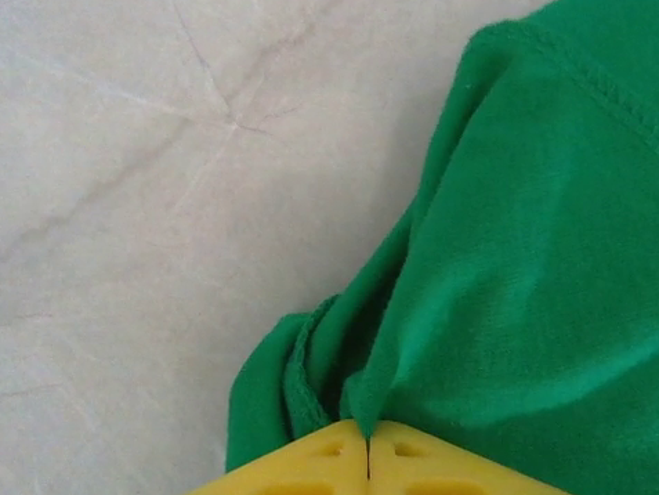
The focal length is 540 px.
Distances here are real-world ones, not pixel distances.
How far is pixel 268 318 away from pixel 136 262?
3.1 centimetres

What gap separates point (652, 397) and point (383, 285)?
0.050 metres

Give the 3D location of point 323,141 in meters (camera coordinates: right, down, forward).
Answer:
(-0.001, -0.024, 0.122)

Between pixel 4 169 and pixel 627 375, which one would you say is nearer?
pixel 627 375

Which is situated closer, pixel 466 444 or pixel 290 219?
pixel 466 444

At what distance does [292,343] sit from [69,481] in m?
0.061

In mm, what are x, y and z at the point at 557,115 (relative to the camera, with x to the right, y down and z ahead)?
(37, -22, 86)

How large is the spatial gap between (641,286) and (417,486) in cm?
4.7

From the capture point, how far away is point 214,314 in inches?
4.84

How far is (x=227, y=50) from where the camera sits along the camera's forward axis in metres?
0.120

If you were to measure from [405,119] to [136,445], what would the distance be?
0.312 ft

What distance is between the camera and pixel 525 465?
0.083m

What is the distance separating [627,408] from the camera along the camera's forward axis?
0.083m

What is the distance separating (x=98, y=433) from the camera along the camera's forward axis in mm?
123

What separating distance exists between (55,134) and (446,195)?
0.084 m

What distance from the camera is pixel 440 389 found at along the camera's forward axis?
0.085m

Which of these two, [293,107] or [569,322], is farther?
[293,107]

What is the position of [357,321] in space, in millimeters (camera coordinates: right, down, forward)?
(6, 15, 107)

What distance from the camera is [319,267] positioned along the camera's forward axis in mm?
124

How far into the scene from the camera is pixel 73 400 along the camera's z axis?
12.2 centimetres

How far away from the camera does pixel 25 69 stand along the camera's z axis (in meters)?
0.117
